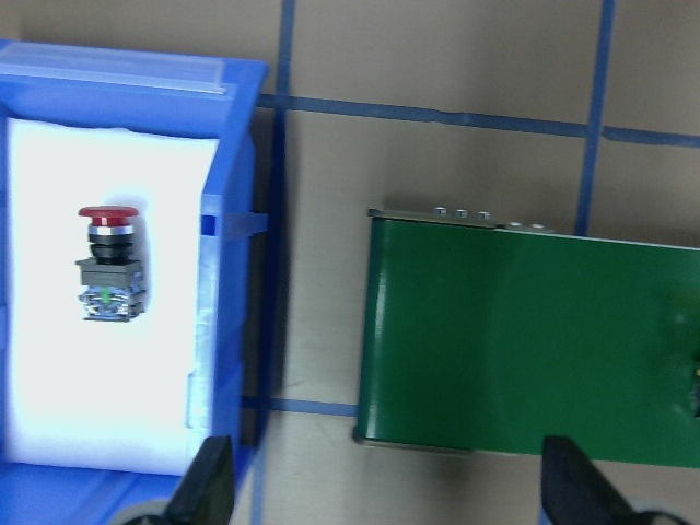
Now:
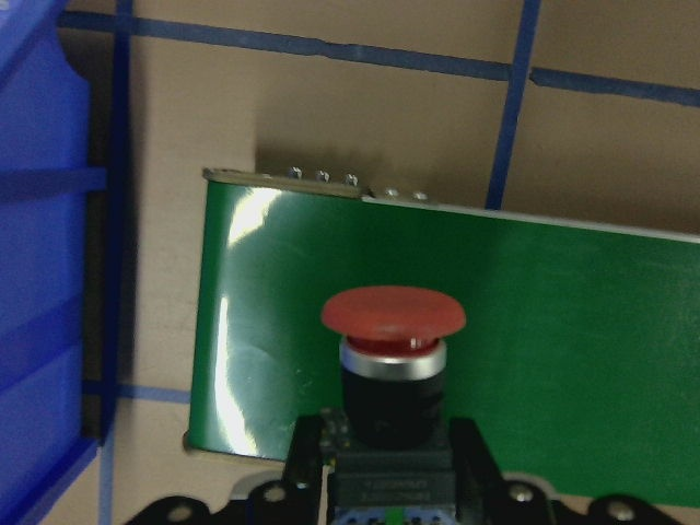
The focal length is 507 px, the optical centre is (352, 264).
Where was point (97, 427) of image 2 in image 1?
[252, 437]
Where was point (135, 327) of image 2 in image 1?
[283, 348]
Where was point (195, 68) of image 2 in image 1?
[338, 136]
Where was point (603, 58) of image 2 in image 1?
[659, 116]
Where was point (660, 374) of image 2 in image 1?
out of view
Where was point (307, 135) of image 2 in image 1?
[427, 184]
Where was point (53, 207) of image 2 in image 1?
[240, 247]
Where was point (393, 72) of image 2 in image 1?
[494, 133]
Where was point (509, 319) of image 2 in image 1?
[612, 321]
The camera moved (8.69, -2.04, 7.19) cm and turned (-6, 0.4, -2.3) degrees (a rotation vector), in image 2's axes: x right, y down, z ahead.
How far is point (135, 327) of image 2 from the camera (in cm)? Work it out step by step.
Same point in image 1: (283, 348)
Lens distortion: small
With the camera's turn undone = (283, 348) rotated by (6, -0.4, 2.3) degrees = (278, 291)
Shift in x = 278 − 135 = 143 px
Pixels from centre = 278 − 352 = -74 px
Depth = (focal length × move right − pixels from centre × move ahead) / shift = (507 × 8.69 − (-74) × 7.19) / 143 = (4405.83 − (-532.06)) / 143 = 4937.89 / 143 = 34.5 cm
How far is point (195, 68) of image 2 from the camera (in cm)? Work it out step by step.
Same point in image 1: (338, 136)
Lens distortion: small
With the camera's turn undone = (338, 136) rotated by (6, -0.4, 2.3) degrees = (340, 77)
Shift in x = 340 − 195 = 145 px
Pixels from centre = 340 − 352 = -12 px
Depth = (focal length × move right − pixels from centre × move ahead) / shift = (507 × 8.69 − (-12) × 7.19) / 145 = (4405.83 − (-86.28)) / 145 = 4492.11 / 145 = 31.0 cm
